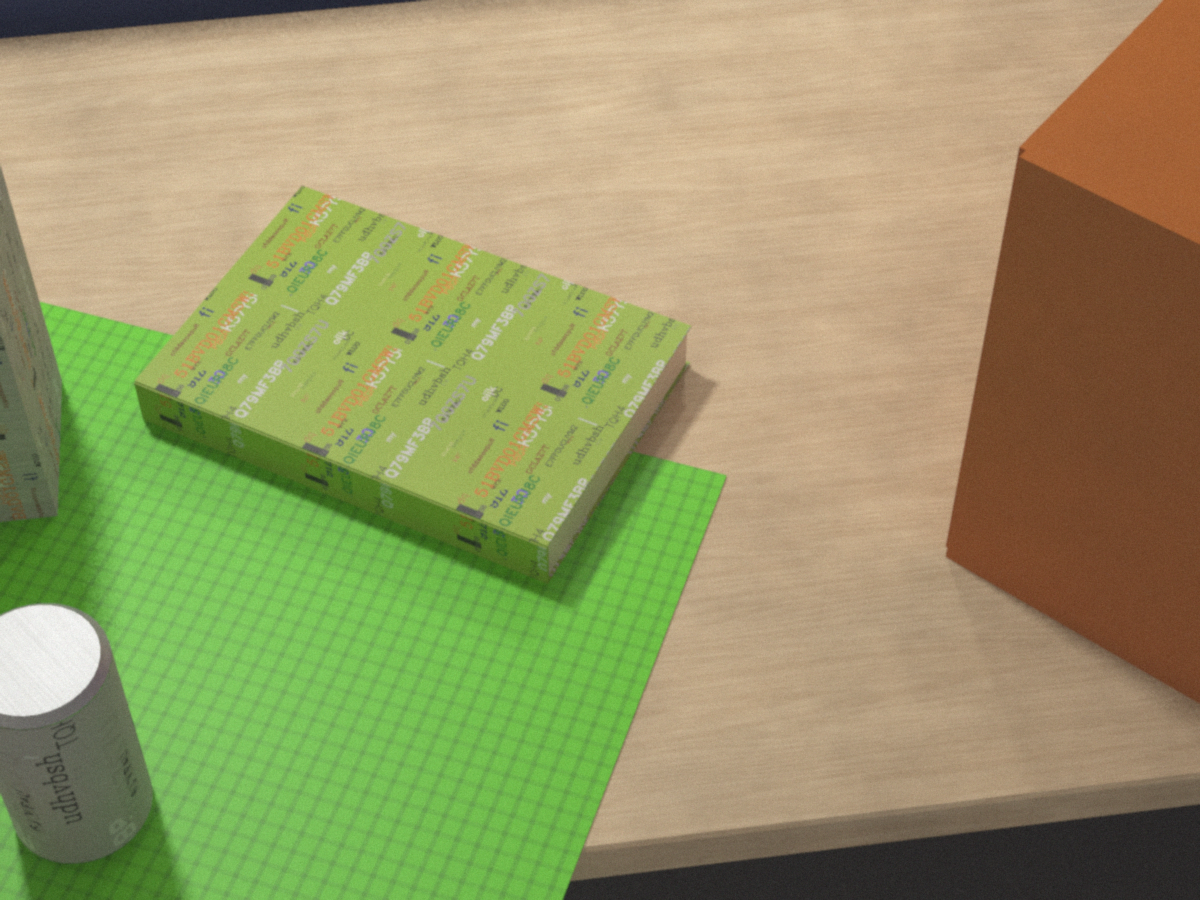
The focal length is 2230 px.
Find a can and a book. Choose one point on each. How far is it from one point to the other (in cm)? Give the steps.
Can: pixel (67, 737), depth ≈ 96.0 cm
Book: pixel (419, 379), depth ≈ 119.2 cm
Gap across the image ≈ 20.9 cm
Depth gap = 119.2 − 96.0 = 23.2 cm
Straight-line distance = √(gap across the image² + depth gap²) = √(20.9² + 23.2²) = 31.2 cm
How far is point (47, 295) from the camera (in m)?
1.278
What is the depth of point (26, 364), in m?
1.125
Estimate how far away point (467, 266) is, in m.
1.246
